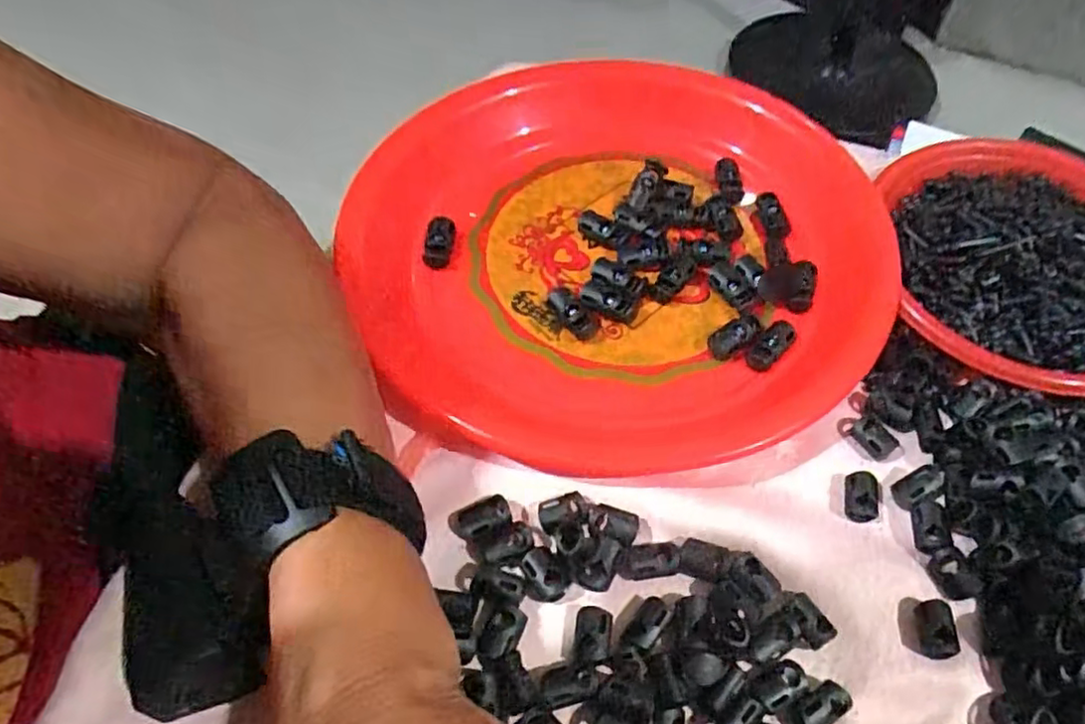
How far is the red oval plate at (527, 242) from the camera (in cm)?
31.3
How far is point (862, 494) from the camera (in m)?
0.266
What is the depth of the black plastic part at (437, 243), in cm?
32.0
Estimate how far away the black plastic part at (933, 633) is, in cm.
23.7
